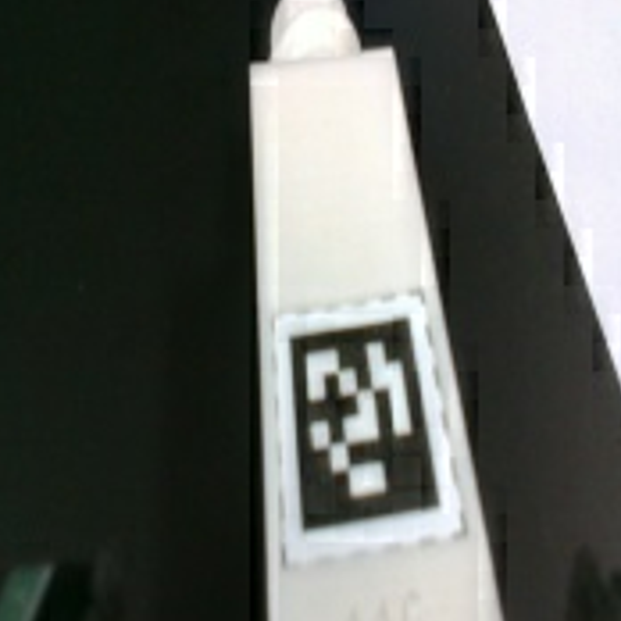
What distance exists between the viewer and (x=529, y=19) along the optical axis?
0.567ft

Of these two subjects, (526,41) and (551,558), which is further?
(526,41)

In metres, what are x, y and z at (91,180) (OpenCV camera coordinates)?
(-0.058, -0.019, 0.150)

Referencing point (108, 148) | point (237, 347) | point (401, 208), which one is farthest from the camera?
point (108, 148)

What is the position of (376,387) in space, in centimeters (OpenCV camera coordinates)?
(1.0, 0.7, 8.8)

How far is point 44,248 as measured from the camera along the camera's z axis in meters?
0.142

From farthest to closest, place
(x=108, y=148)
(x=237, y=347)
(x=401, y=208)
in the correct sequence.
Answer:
(x=108, y=148) → (x=237, y=347) → (x=401, y=208)

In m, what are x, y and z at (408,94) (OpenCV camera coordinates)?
(0.028, -0.035, 0.161)

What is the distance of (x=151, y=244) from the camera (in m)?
0.141

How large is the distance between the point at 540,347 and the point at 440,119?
4.8 centimetres

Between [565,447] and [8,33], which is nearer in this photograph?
[565,447]

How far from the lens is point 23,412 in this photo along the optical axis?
124 mm

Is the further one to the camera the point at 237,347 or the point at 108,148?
the point at 108,148

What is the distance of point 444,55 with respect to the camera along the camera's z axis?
6.59 inches

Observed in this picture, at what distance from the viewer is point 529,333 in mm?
130

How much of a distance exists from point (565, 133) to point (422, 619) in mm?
108

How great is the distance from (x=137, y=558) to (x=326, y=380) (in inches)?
1.86

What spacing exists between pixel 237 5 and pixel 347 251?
9.8 centimetres

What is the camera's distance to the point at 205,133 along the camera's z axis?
15.6 centimetres

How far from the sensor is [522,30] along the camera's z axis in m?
0.171

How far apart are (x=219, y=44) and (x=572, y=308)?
0.351 feet

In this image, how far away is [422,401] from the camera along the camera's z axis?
87 millimetres

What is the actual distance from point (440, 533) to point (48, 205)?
11.5 cm
